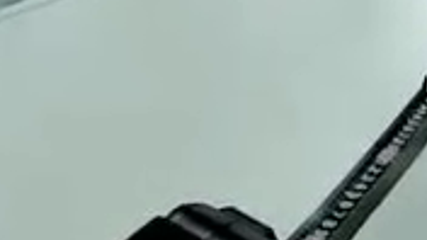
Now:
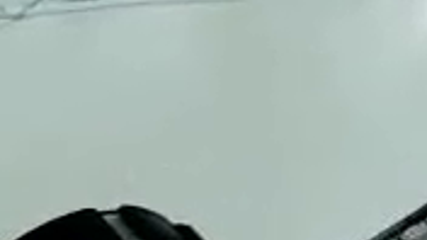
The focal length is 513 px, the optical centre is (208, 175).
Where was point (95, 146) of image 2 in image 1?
[78, 147]
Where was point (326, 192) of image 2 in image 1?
[295, 137]
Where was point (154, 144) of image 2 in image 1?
[129, 131]
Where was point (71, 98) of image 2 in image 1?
[36, 106]
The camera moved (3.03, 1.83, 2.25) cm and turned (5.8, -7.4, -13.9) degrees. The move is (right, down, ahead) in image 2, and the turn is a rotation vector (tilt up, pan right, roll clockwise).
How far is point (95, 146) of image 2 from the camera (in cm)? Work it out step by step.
Same point in image 1: (78, 147)
Lens distortion: small
With the camera's turn undone = (78, 147) rotated by (-5.8, 7.4, 13.9) degrees = (150, 177)
Disparity in x = 150 − 95 = 55 px
Pixels from centre = 150 − 208 = -58 px
Depth = (focal length × move right − pixels from centre × move ahead) ÷ disparity = (513 × 3.03 − (-58) × 2.25) ÷ 55 = (1554.39 − (-130.5)) ÷ 55 = 1684.89 ÷ 55 = 30.6 cm
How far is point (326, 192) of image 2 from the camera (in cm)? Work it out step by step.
Same point in image 1: (295, 137)
Lens distortion: small
With the camera's turn undone = (295, 137) rotated by (-5.8, 7.4, 13.9) degrees = (365, 219)
Disparity in x = 365 − 326 = 39 px
Pixels from centre = 365 − 208 = 157 px
Depth = (focal length × move right − pixels from centre × move ahead) ÷ disparity = (513 × 3.03 − 157 × 2.25) ÷ 39 = (1554.39 − 353.25) ÷ 39 = 1201.14 ÷ 39 = 30.8 cm
